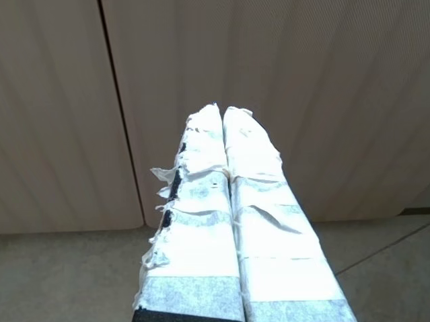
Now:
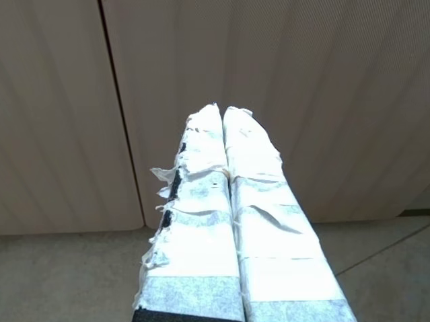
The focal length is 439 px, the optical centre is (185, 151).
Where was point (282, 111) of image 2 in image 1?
[283, 111]
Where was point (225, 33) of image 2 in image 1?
[226, 34]
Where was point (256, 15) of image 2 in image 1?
[257, 15]
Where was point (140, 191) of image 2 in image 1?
[140, 191]
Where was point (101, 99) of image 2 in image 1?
[101, 99]
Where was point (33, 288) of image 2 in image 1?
[33, 287]
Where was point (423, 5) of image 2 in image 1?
[425, 5]
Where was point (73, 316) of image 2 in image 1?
[73, 315]
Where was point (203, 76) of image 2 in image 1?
[203, 76]
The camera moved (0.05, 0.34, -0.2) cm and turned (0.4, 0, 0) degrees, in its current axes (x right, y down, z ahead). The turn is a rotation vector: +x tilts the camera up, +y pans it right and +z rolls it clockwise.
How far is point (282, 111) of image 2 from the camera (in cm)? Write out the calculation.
Same point in image 1: (283, 111)
Lens distortion: small
Corrected for the turn = (283, 111) rotated by (-0.4, 0, 0) degrees = (283, 114)
Shift in y = 114 - 111 = 3 px, too small to triangulate
Depth: about 46.8 cm
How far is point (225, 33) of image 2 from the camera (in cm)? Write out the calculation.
Same point in image 1: (226, 34)
Lens distortion: small
Corrected for the turn = (226, 34) rotated by (-0.4, 0, 0) degrees = (226, 37)
Shift in y = 37 - 33 = 4 px, too small to triangulate
Depth: about 36.9 cm
